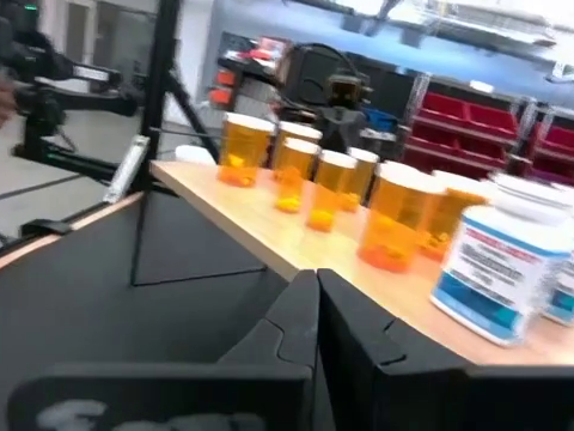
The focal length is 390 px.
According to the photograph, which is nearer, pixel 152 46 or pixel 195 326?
pixel 195 326

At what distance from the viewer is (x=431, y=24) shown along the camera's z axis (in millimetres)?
4135

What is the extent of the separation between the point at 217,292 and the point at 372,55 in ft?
14.418

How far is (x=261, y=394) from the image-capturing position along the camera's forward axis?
3.5 cm

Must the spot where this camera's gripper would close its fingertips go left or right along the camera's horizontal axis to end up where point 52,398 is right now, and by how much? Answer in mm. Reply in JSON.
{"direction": "left", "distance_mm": 29}

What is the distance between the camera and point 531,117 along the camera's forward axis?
3.770m

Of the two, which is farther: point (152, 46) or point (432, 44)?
point (432, 44)

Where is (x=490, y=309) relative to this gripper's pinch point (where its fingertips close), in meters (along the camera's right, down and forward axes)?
(0.098, 0.029, 0.093)

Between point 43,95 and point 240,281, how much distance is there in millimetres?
548

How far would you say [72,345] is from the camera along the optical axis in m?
0.326

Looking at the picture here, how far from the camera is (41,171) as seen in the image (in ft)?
10.658

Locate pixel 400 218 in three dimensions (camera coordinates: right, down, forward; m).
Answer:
(0.074, 0.002, 0.257)

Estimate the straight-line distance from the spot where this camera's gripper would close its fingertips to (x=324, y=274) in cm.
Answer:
1.0

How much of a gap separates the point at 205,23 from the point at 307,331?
15.901 ft

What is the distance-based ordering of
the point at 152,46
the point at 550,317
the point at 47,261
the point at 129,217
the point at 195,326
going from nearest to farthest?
1. the point at 550,317
2. the point at 195,326
3. the point at 47,261
4. the point at 129,217
5. the point at 152,46

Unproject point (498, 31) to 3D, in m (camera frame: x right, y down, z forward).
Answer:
(2.186, -1.904, 4.063)

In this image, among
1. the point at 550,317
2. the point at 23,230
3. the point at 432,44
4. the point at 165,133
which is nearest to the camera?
the point at 550,317

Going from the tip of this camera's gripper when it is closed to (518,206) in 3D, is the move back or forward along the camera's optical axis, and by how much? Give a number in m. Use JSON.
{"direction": "forward", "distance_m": 0.086}

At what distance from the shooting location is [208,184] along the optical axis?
0.363m

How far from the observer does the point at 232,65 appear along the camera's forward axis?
2.568m

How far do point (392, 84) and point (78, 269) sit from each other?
396.9 cm

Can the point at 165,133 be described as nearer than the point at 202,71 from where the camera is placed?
Yes

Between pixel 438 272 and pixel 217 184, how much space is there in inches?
8.23

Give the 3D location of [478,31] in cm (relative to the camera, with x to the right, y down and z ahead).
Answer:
(200.3, -191.9, 409.2)

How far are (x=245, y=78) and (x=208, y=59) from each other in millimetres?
2202

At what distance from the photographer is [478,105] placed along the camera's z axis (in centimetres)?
371.5

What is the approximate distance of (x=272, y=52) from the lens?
307.7 cm
